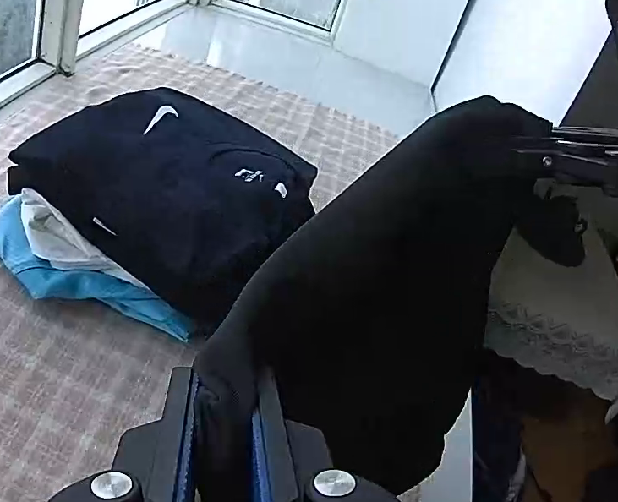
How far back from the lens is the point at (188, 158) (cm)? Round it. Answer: 53 cm
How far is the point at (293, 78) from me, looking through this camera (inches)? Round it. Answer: 44 in
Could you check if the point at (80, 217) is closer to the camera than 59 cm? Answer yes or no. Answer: yes
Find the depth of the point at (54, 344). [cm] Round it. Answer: 43 cm
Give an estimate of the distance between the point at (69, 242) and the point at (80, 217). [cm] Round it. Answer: 3 cm
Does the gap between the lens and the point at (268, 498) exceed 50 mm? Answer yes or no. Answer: yes
